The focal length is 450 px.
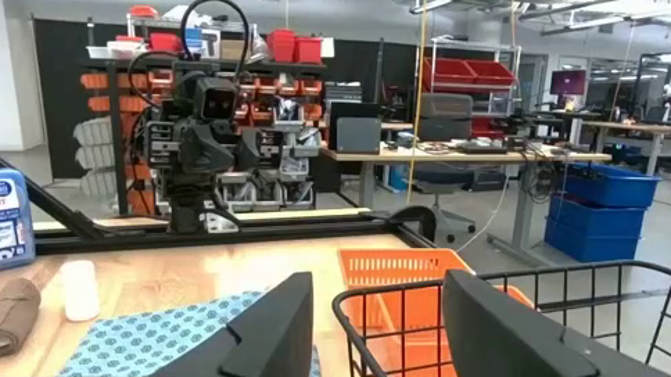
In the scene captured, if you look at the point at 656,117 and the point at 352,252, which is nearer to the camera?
the point at 352,252

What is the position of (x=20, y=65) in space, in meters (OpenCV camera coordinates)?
(-3.058, -1.187, 4.383)

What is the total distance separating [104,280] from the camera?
0.557 metres

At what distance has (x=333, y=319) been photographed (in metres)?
0.484

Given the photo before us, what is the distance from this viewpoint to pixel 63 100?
372.0 centimetres

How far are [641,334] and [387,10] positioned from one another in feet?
14.063

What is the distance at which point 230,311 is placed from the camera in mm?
397

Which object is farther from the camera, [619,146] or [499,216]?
[619,146]

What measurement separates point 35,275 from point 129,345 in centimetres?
29.6

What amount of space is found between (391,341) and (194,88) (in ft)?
1.395

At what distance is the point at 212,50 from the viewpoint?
2.415 m

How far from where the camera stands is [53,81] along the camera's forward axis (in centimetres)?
366.1

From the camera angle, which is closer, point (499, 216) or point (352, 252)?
point (352, 252)

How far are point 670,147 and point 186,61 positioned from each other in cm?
666.8

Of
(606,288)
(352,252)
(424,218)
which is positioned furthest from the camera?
(606,288)

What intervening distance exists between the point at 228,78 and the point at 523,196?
9.030 ft

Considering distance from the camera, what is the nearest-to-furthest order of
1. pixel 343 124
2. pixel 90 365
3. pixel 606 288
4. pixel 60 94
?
pixel 90 365 → pixel 343 124 → pixel 606 288 → pixel 60 94

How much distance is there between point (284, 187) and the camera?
2375 millimetres

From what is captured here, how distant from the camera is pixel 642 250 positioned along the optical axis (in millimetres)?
3106

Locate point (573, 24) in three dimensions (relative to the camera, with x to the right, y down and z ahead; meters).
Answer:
(2.824, -1.948, 5.426)

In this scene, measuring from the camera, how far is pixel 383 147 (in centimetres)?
250.0

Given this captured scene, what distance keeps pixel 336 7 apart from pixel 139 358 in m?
5.285

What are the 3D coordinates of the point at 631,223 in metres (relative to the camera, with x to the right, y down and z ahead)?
(1.928, 0.231, 2.904)
